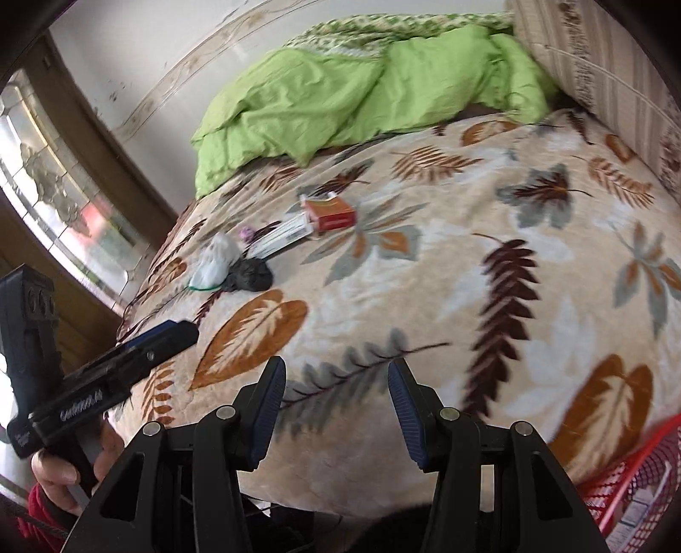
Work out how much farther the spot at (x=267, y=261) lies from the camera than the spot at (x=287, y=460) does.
Estimated 189 millimeters.
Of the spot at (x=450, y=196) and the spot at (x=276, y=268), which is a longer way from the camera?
The spot at (x=276, y=268) is farther.
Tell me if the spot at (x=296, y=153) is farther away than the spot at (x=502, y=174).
Yep
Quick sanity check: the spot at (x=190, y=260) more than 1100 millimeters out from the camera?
Nope
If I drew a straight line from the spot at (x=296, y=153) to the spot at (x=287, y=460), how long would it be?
The distance is about 596 millimeters.
